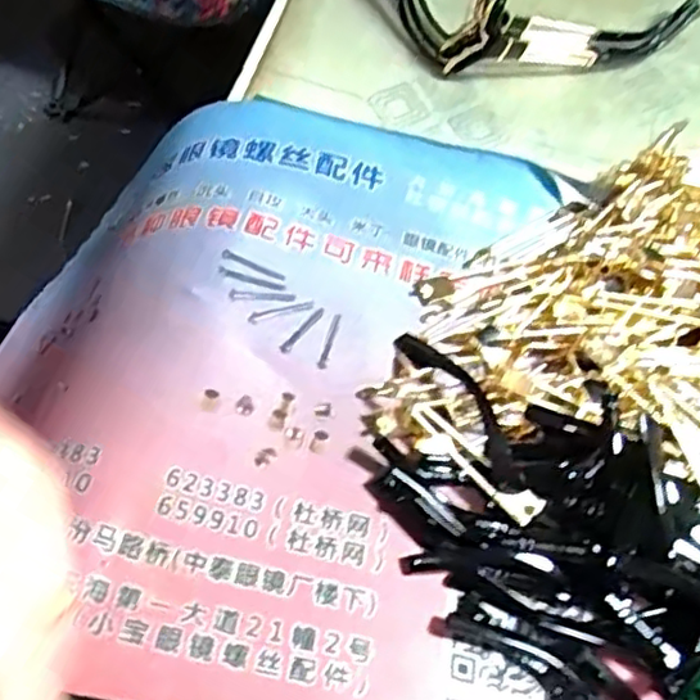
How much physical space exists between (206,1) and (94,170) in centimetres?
37.0

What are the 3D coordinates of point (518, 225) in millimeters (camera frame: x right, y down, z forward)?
(72, -54, 345)

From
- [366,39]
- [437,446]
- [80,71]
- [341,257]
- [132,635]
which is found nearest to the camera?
[132,635]

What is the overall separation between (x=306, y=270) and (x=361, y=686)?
0.151 meters

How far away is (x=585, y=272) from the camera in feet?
1.062

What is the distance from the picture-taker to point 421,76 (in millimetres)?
387

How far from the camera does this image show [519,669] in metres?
0.253

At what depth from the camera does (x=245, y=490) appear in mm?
266

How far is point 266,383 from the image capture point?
0.934 feet

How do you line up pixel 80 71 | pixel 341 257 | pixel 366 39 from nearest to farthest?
pixel 341 257, pixel 366 39, pixel 80 71

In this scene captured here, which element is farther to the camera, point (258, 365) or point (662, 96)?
point (662, 96)

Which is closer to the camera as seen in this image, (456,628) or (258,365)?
(456,628)

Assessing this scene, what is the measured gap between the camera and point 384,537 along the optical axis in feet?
0.876

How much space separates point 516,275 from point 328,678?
0.174 metres

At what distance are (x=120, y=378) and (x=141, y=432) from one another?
0.079 ft

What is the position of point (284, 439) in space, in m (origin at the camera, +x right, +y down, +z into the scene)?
(-0.024, 0.032, 0.279)

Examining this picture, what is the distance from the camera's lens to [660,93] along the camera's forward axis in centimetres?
41.0

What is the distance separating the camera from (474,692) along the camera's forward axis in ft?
0.807

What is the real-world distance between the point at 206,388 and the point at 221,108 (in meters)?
0.144

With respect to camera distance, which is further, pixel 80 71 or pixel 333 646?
pixel 80 71

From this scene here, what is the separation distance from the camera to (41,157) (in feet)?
4.120

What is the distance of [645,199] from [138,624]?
0.887 feet

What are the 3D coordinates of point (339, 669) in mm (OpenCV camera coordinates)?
(-3, 97, 241)
